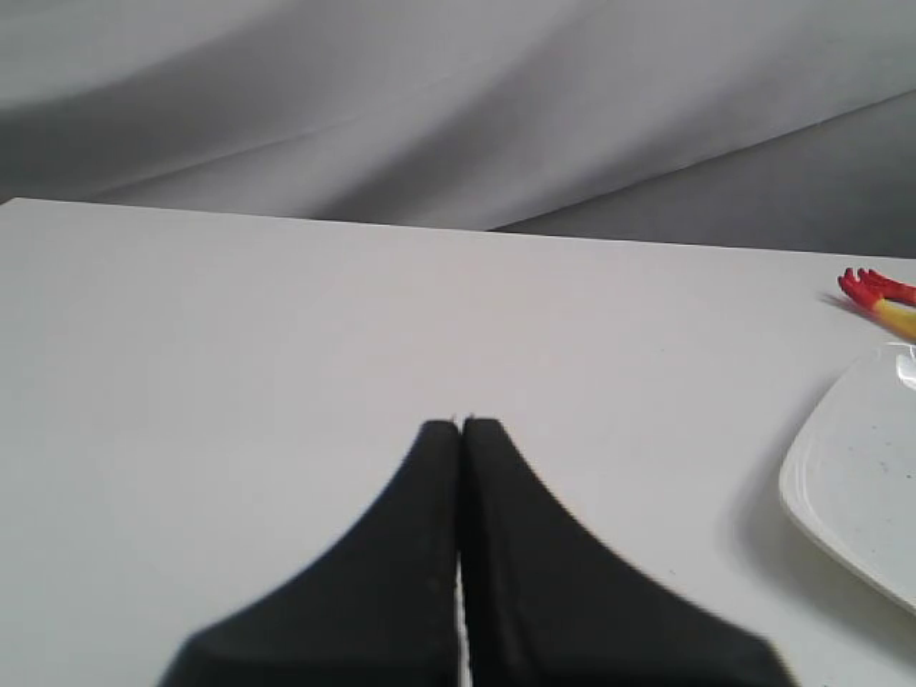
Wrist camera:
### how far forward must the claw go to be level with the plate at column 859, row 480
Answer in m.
0.229 m.

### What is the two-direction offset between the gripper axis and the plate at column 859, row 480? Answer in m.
Right: 0.218 m; down: 0.150 m.

